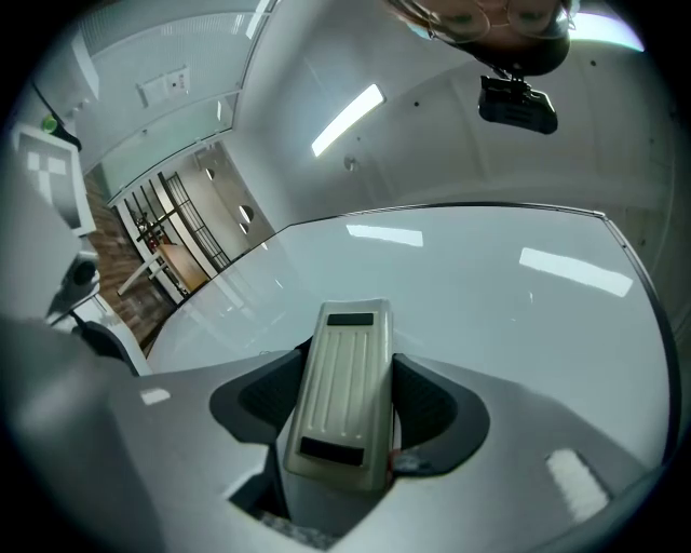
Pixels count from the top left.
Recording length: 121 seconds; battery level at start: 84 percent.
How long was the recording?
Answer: 121 seconds
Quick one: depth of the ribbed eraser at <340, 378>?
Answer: 7.7 cm.
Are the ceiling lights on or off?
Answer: They are on
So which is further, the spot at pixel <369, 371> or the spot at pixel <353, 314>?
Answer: I'd go with the spot at pixel <353, 314>.
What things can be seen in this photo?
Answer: A ribbed cream object between black gripper fingers, a glossy white surface, ceiling lights, a wooden floor, and part of a person wearing glasses.
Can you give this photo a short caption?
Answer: Gripper holding a ribbed cream object indoors
